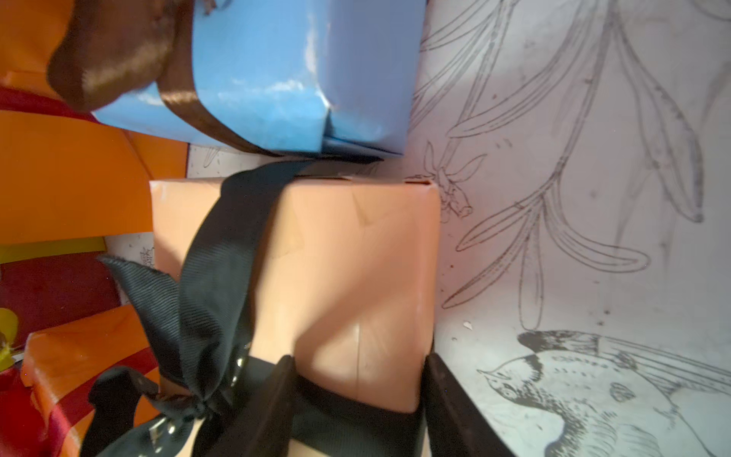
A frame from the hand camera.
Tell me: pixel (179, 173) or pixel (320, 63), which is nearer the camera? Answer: Pixel (320, 63).
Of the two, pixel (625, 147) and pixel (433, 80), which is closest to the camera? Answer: Pixel (625, 147).
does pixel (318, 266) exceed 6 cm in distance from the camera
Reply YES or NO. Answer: YES.
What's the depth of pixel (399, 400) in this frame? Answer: 8.3 cm.
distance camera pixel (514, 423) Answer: 12.5 cm.
